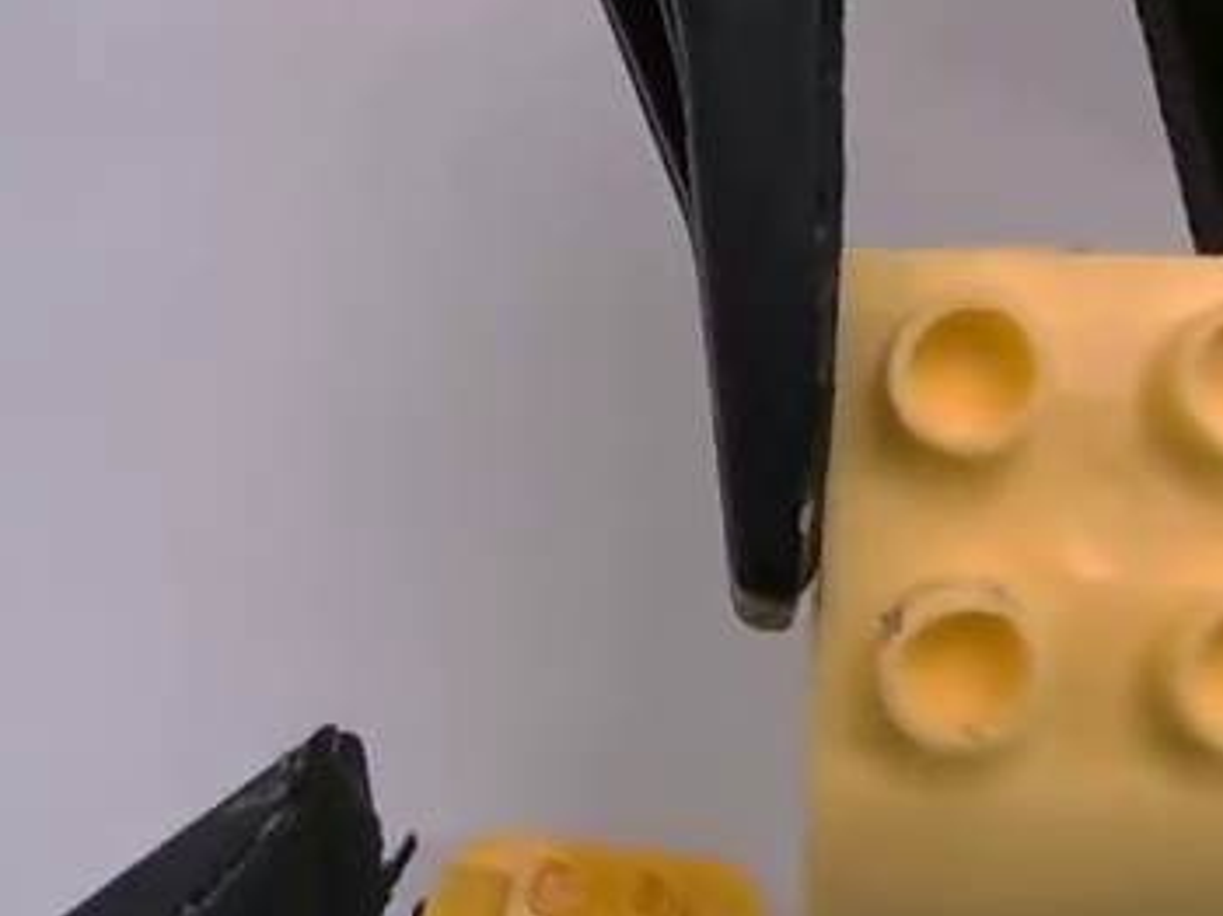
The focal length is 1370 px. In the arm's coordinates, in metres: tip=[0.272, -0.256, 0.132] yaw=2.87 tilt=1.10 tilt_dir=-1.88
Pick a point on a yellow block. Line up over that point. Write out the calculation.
Yellow block: pixel (1088, 620)
Where the gripper would land: (812, 812)
Offset right in the picture ≈ 0.013 m
Offset up in the picture ≈ 0.004 m
Picture right, in the arm's axes = (cos(yaw), sin(yaw)) = (cos(2.87), sin(2.87)) = (-0.963, 0.268)
Picture up, in the arm's axes = (-sin(yaw), cos(yaw)) = (-0.268, -0.963)
Move = offset right * picture right + offset up * picture up = 0.013 * (-0.963, 0.268) + 0.004 * (-0.268, -0.963) = (-0.014, 0.000) m
Target = tip + move = (0.272, -0.256) + (-0.014, 0.000) = (0.258, -0.256) m
Distance to move = sqrt((-0.014)^2 + 0.000^2) = 0.014 m
Lined up before moving (within 0.02 m)? 0.014 < 0.02, so yes
